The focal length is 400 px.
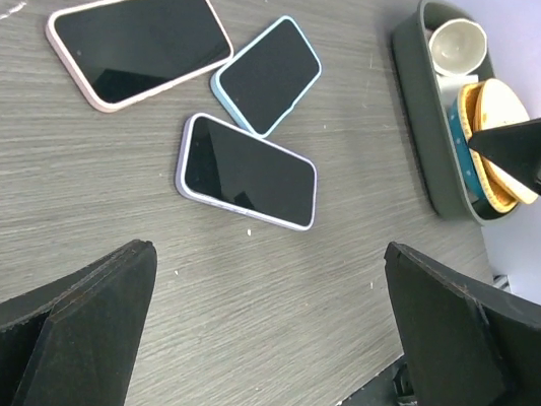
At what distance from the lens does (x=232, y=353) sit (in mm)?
330

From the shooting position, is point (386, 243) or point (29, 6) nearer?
point (29, 6)

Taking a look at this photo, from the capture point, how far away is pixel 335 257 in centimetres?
43.4

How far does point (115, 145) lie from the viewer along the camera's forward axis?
0.30 metres

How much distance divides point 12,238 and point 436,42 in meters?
0.60

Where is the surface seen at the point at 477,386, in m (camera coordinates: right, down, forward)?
(0.045, 0.039, 0.084)

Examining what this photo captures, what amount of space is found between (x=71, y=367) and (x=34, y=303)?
0.055ft

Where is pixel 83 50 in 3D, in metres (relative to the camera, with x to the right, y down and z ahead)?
(-0.133, -0.109, 0.285)

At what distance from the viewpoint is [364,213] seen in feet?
1.58

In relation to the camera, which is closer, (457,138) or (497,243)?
(457,138)

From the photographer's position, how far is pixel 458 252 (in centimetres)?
62.9

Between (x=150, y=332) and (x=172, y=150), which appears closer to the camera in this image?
(x=150, y=332)

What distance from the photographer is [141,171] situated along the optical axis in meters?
0.31

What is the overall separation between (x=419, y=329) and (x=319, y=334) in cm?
29.8

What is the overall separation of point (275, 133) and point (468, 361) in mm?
342

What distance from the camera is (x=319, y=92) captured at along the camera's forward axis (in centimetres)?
46.8

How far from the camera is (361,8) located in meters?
0.57
